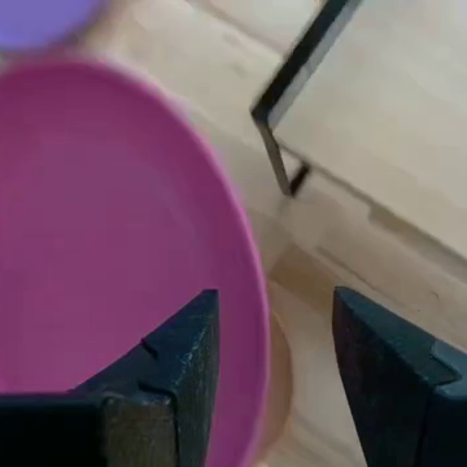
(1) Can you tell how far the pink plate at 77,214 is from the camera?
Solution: 19.0 centimeters
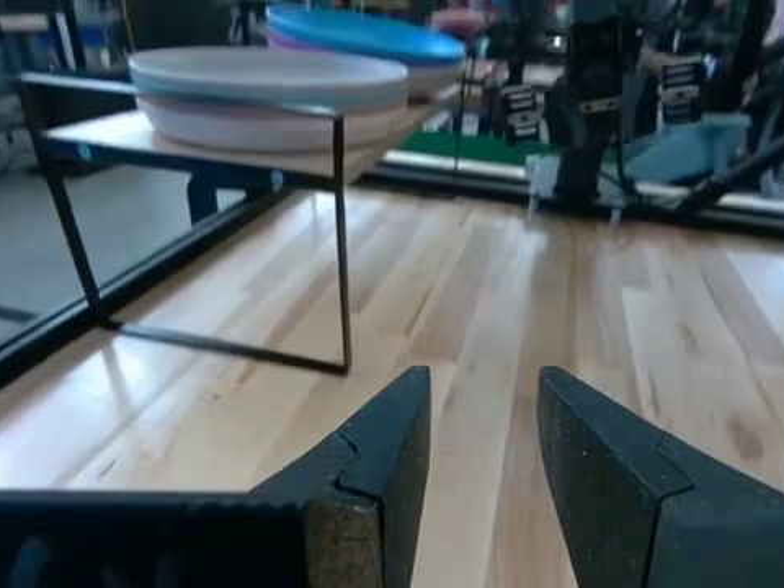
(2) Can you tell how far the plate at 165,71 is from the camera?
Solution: 30.2 centimeters
